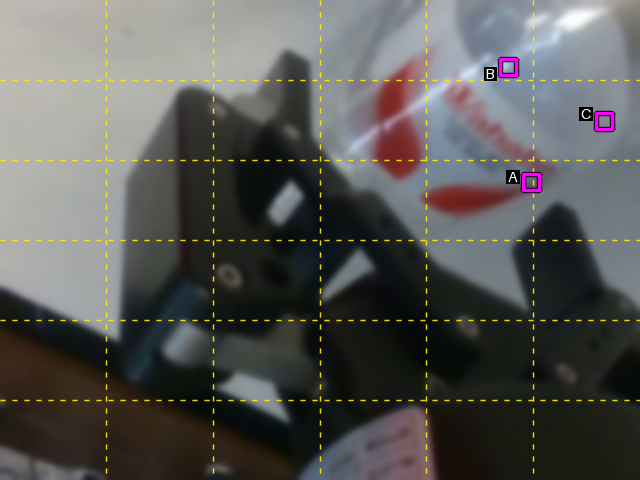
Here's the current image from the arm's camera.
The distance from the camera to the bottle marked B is 21.1 centimetres.
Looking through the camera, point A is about 23.8 centimetres away.
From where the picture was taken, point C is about 21.9 centimetres away.
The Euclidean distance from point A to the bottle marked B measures 3.9 centimetres.
